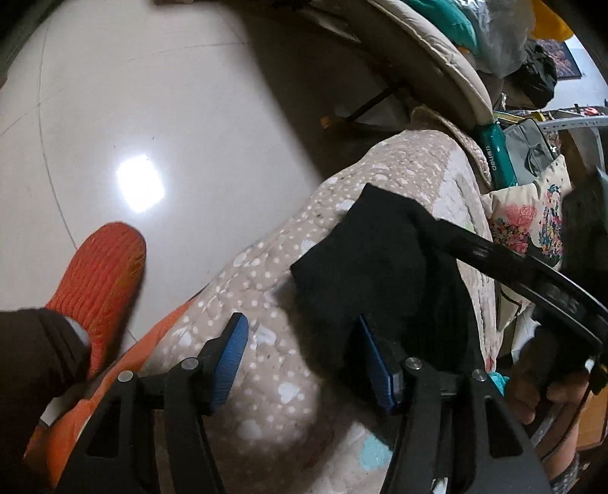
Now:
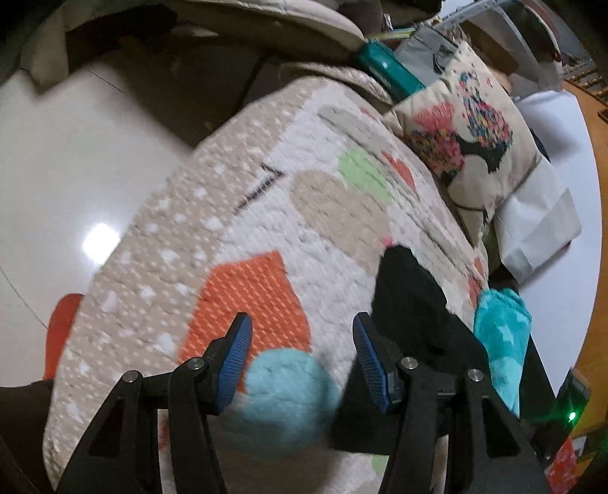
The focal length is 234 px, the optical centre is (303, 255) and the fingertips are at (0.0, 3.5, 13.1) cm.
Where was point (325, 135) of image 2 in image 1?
[459, 202]
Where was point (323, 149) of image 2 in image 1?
[458, 216]
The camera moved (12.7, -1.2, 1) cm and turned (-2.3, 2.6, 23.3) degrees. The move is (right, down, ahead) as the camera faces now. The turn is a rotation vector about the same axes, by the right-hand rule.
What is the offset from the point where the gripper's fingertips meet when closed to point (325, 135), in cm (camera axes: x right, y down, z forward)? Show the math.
Same point in image 1: (459, 202)
Lens distortion: too large to triangulate
Depth ≈ 25.7 cm
Right of the camera ≈ 2.7 cm
Down from the camera ≈ -14.7 cm
From the fingertips = (right, down, depth) - fingertips = (2.7, -14.7, 25.7) - (0.0, 3.5, 13.1) = (2.7, -18.2, 12.6) cm
Between the fingers? no
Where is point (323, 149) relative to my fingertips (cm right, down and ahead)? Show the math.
Same point in image 1: (458, 216)
Lens distortion: too large to triangulate
Depth ≈ 24.4 cm
Right of the camera ≈ 2.3 cm
Down from the camera ≈ -12.0 cm
From the fingertips = (right, down, depth) - fingertips = (2.3, -12.0, 24.4) - (0.0, 3.5, 13.1) = (2.3, -15.5, 11.3) cm
Between the fingers? no
